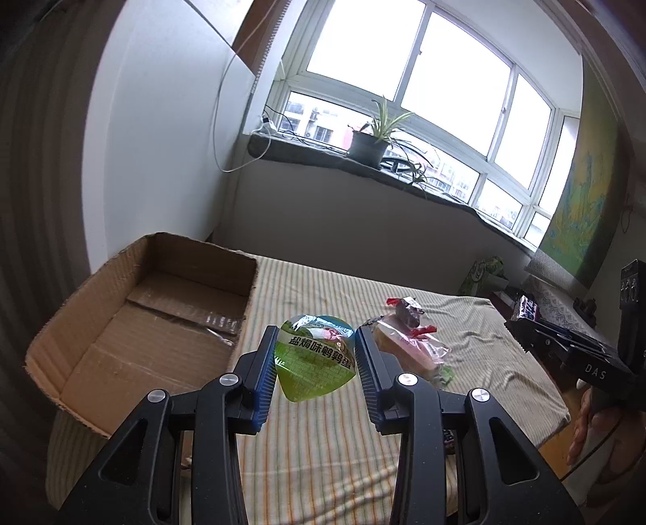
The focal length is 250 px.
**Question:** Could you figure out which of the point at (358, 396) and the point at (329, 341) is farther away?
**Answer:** the point at (358, 396)

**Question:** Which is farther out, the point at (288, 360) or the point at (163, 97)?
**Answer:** the point at (163, 97)

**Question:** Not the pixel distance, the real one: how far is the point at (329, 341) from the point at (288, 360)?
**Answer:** approximately 0.8 in

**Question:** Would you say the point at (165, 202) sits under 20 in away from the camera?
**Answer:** yep

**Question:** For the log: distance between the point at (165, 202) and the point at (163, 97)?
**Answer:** approximately 7.2 in

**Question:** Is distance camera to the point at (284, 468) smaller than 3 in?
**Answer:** nope

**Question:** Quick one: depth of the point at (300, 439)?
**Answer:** approximately 7.3 in

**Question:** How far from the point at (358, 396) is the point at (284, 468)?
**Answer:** approximately 4.7 in

